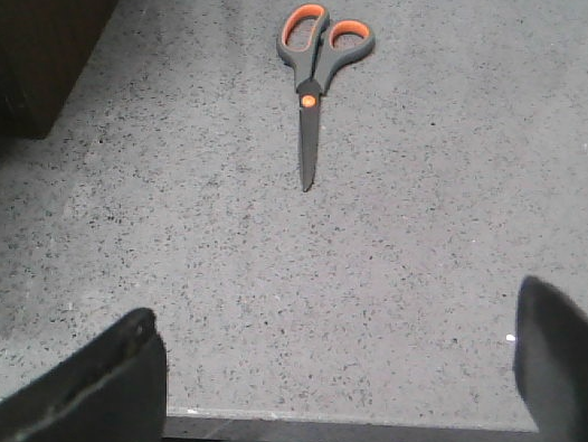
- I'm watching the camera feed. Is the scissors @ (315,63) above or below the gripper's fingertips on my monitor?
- Above.
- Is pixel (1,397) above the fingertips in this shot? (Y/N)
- N.
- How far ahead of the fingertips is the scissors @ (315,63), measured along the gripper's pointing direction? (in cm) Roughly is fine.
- Roughly 35 centimeters.
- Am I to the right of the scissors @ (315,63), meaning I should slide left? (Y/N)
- Y.
